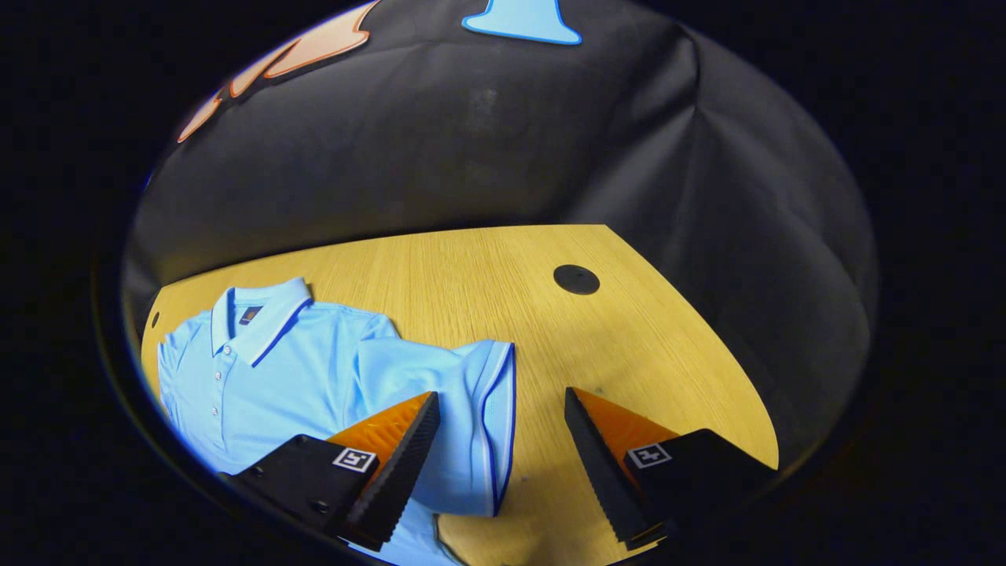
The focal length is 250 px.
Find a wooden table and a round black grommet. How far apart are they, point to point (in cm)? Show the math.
Wooden table: at (629, 339), depth ~ 21.2 cm
Round black grommet: at (576, 279), depth ~ 27.8 cm
Difference in the image plane ~ 7.6 cm
Depth difference = 27.8 - 21.2 = 6.6 cm
Total distance = sqrt(difference in the image plane**2 + depth difference**2) = sqrt(7.6**2 + 6.6**2) = 10.1 cm
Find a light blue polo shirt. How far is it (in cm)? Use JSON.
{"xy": [307, 369], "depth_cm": 15.2}
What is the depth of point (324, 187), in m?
0.23
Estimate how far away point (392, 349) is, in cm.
18.0
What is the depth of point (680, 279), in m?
0.56
